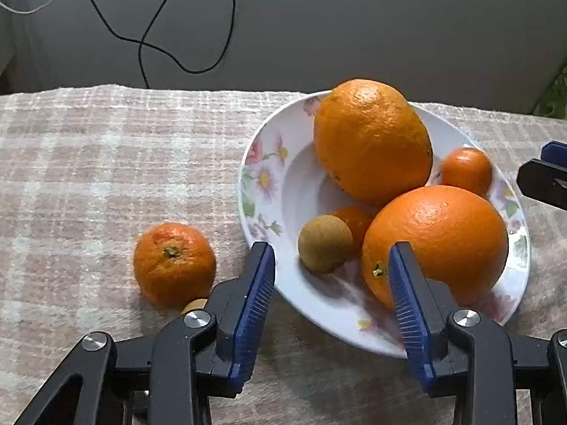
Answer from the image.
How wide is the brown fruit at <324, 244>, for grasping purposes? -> 27 millimeters, roughly.
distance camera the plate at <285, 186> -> Maybe 193 millimeters.
